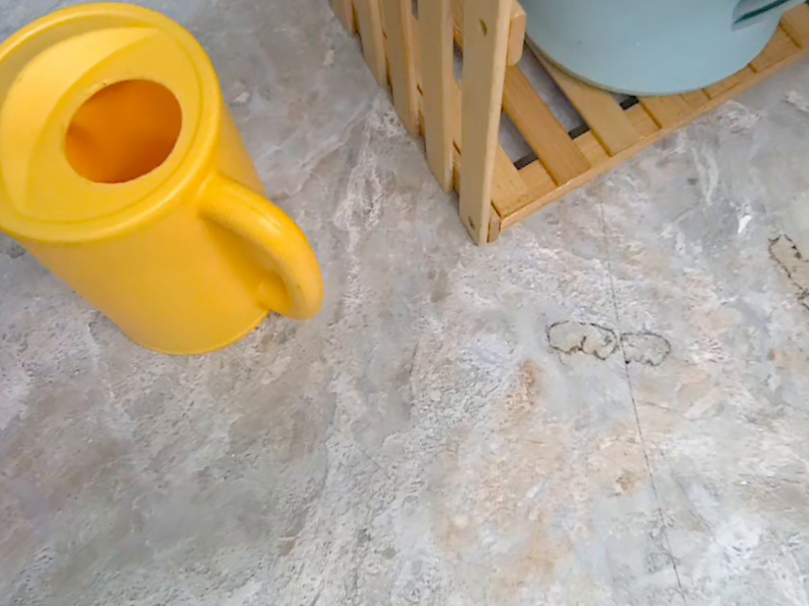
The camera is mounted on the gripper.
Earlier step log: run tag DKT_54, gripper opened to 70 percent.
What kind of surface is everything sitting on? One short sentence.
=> It's a mottled grey and tan stone-look surface, probably a floor.
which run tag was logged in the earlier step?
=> Run tag DKT_54
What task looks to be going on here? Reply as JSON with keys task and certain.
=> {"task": "possibly handling or moving the yellow container near the wooden rack", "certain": false}
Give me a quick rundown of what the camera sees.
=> A yellow watering-can-like container with a side handle stands at the left. At the top right, a slatted wooden rack holds a light blue rounded container, partly cut off by the frame. The rest is mottled grey and tan stone-look surface with a thin dark line running through it.
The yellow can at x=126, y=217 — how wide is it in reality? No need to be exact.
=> approximately 0.08m
